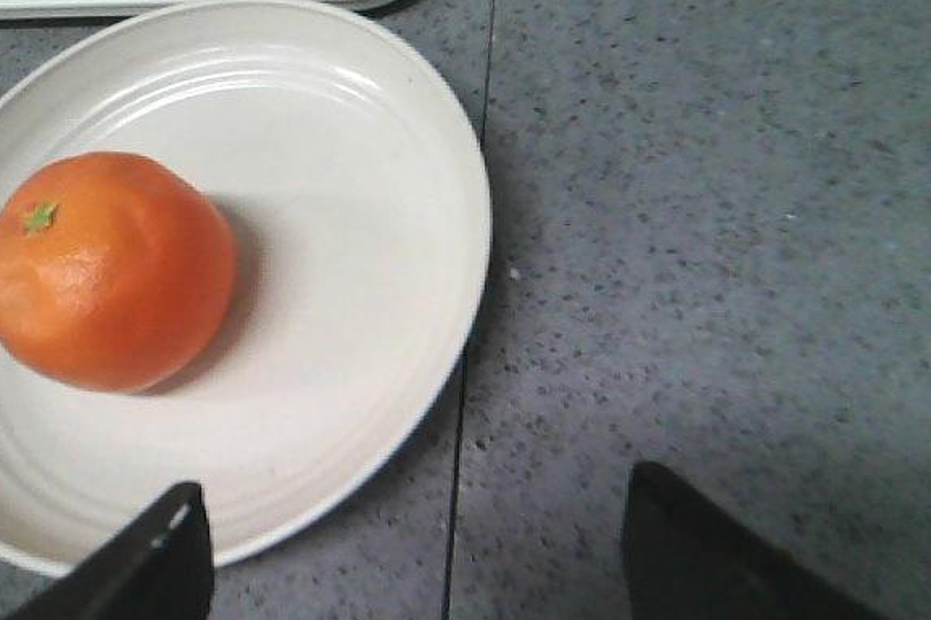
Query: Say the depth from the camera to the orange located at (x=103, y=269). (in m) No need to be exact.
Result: Approximately 0.21 metres.
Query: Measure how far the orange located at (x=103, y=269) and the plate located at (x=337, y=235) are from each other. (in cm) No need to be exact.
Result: Approximately 8 centimetres.
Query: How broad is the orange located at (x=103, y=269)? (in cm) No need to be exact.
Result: Approximately 7 centimetres.
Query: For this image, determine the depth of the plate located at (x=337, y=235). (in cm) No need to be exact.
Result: Approximately 26 centimetres.
